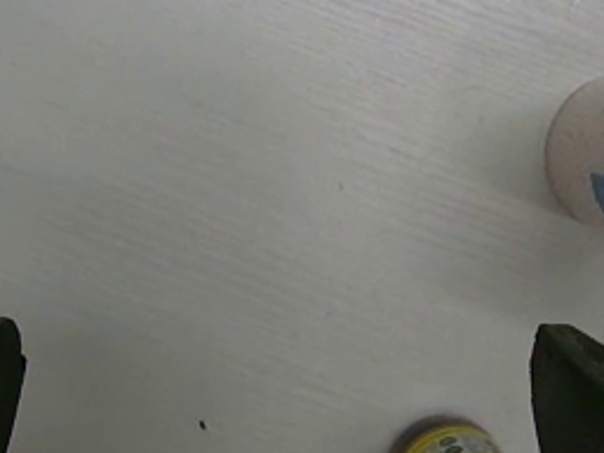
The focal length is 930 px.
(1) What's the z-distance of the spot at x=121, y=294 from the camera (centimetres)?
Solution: 33.4
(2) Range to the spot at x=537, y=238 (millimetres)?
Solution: 347
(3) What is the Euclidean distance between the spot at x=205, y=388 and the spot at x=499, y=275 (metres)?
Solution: 0.118
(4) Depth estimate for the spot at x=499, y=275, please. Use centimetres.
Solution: 34.8
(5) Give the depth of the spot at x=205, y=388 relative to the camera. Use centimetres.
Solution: 34.2
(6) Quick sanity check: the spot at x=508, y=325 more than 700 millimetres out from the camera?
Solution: No
